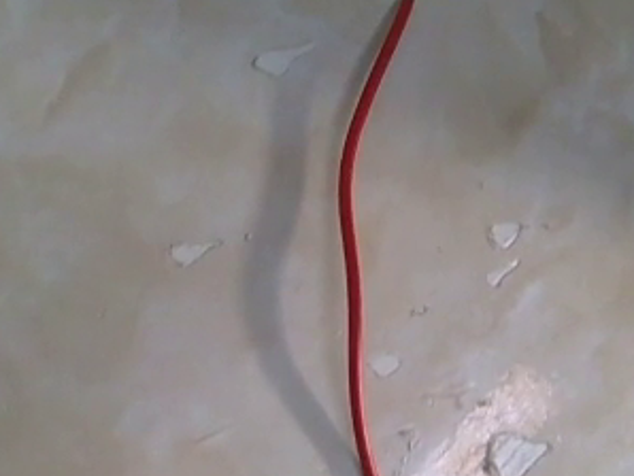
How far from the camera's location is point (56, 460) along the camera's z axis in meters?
0.178

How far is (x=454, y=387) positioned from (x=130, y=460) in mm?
82

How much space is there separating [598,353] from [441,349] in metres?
0.046

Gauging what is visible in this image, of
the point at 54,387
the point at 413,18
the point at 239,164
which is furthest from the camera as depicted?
the point at 413,18

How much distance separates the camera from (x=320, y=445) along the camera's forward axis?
0.197 meters

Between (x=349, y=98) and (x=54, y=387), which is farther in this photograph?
(x=349, y=98)

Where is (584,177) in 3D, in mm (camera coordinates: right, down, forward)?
(71, -16, 231)

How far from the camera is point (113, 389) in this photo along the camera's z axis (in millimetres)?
184

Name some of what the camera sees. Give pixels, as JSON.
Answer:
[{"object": "red cable", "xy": [354, 292]}]

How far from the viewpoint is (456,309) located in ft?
0.700

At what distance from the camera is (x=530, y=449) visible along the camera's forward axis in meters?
0.214

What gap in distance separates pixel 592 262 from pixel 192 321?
0.356ft

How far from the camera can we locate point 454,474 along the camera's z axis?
0.206 metres

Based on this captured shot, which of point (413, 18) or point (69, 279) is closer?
point (69, 279)

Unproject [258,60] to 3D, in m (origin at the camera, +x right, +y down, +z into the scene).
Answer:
(-0.014, -0.042, 0.208)

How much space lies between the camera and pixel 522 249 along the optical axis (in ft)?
0.727

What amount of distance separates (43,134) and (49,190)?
13 mm

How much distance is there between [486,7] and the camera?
0.229 m
